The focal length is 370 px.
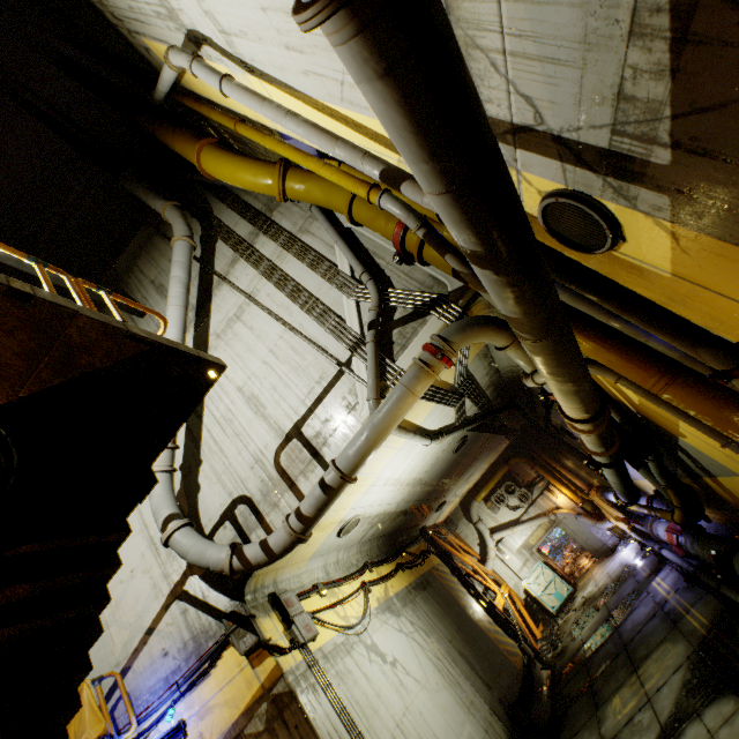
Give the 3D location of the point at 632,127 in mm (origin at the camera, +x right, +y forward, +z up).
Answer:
(1738, 2445, 1601)

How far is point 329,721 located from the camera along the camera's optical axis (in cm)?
684

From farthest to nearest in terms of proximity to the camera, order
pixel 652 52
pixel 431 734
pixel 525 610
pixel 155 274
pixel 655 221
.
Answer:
pixel 525 610 → pixel 155 274 → pixel 431 734 → pixel 655 221 → pixel 652 52

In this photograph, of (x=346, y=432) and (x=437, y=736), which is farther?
(x=437, y=736)

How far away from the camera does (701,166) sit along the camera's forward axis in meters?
2.36

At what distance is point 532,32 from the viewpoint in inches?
93.0

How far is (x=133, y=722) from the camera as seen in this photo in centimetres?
625

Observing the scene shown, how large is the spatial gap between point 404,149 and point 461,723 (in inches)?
486

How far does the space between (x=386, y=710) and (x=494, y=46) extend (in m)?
11.0

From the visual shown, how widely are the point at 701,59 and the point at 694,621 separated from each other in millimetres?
11738

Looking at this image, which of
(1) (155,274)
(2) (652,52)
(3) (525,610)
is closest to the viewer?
(2) (652,52)

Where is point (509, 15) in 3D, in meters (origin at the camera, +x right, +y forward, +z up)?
(0.90, 2.37, 2.27)

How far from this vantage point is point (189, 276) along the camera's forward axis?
32.4 feet

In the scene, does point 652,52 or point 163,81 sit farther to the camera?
point 163,81

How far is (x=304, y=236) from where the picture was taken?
9820 mm

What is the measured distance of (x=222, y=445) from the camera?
358 inches

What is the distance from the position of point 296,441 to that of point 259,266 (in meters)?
4.97

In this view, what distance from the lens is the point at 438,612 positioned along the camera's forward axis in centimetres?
1295

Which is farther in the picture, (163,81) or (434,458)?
(434,458)

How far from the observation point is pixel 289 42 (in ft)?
14.6

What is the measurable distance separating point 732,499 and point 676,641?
3.76 meters

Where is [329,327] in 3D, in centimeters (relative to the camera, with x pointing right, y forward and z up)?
(-91, 847, 97)

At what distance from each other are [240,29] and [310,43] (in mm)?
1654
